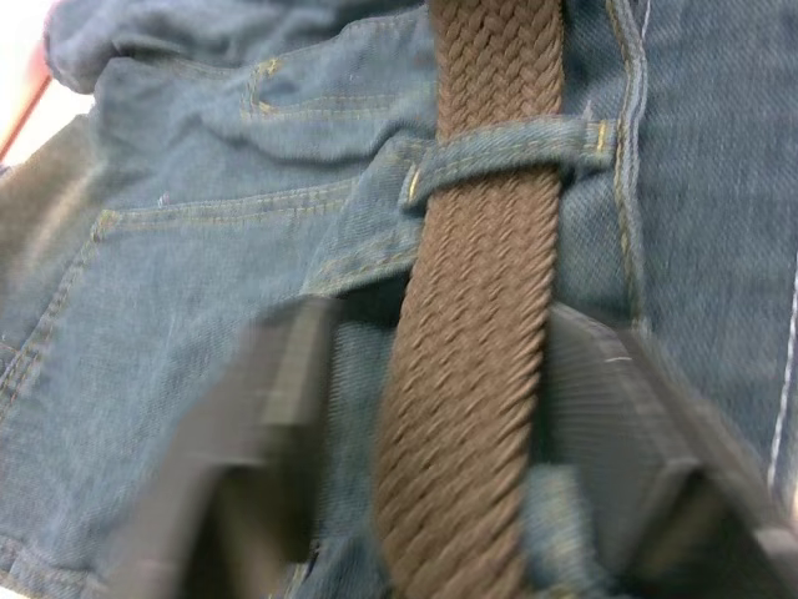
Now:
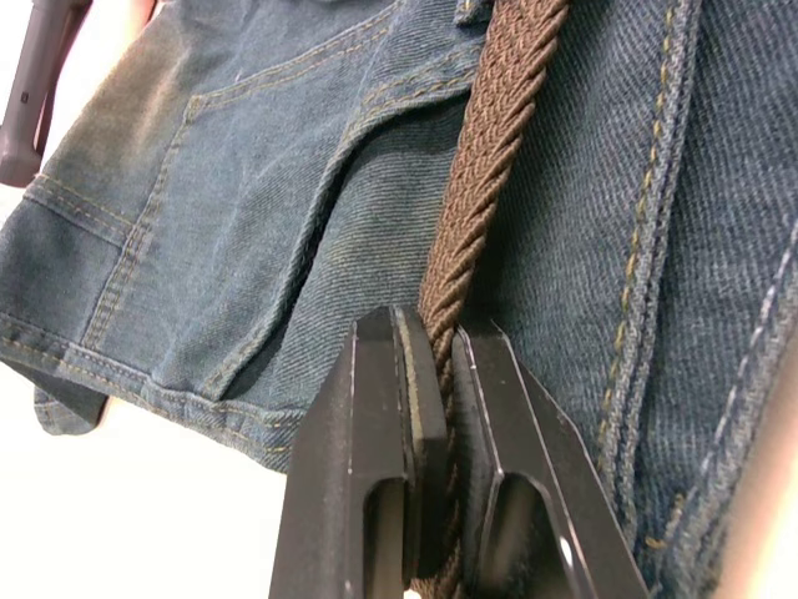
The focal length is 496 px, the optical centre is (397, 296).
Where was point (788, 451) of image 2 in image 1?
out of view
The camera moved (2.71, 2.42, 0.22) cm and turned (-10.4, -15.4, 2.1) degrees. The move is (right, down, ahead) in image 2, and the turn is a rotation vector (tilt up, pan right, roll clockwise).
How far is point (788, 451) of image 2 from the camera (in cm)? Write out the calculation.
In image 1: out of view, so can't triangulate
Depth ≈ 7.2 cm
